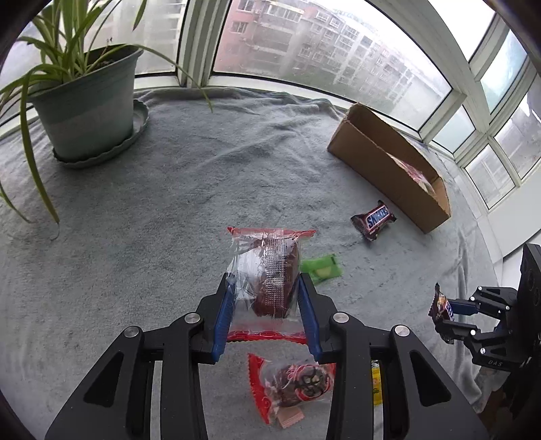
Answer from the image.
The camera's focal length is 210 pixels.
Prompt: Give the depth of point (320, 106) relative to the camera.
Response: about 15.3 in

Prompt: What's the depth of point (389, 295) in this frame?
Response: about 8.2 in

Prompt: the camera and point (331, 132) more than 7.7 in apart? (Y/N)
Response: Y

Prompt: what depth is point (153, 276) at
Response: about 5.8 in

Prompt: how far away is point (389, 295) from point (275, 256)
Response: about 7.4 in

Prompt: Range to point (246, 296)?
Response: about 4.0 in

